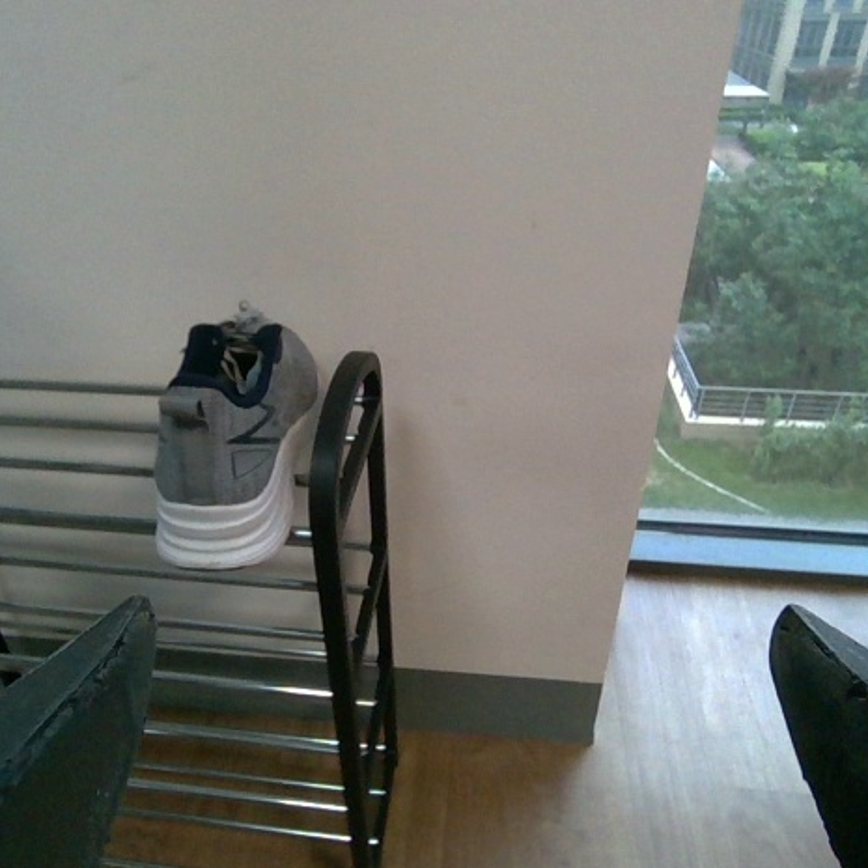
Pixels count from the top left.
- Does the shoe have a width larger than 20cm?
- No.
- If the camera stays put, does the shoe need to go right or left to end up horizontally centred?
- Right.
